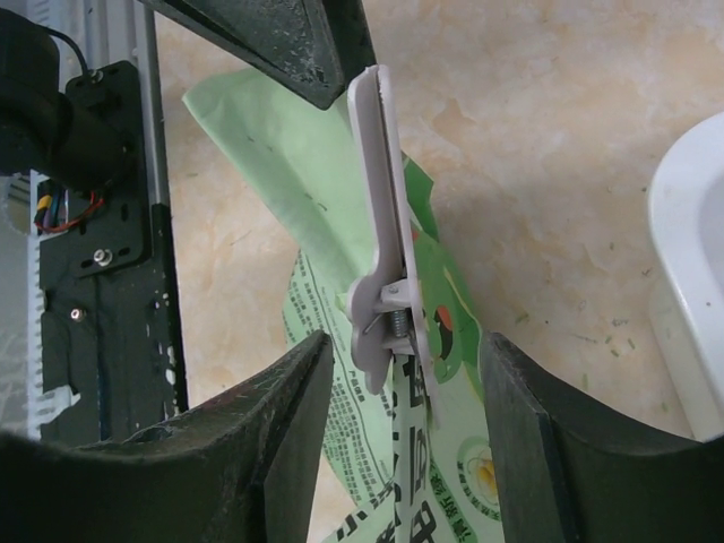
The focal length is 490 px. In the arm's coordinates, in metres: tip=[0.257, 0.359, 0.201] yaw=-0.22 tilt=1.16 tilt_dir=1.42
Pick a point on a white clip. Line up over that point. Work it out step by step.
White clip: at (384, 304)
Going straight down, the gripper lands at: (409, 342)
Gap right in the image ≈ -0.005 m
Gap up in the image ≈ 0.009 m
Image right, in the arm's axes = (cos(yaw), sin(yaw)) = (cos(-0.22), sin(-0.22)) = (0.976, -0.218)
Image up, in the arm's axes = (-sin(yaw), cos(yaw)) = (0.218, 0.976)
Move = gap right · image right + gap up · image up = -0.005 · (0.976, -0.218) + 0.009 · (0.218, 0.976) = (-0.003, 0.010) m
Target = tip + move = (0.257, 0.359) + (-0.003, 0.010) = (0.254, 0.369) m
Distance to move = √((-0.003)² + 0.010²) = 0.010 m
Lined up to begin with (within 0.02 m)? 0.010 < 0.02, so yes
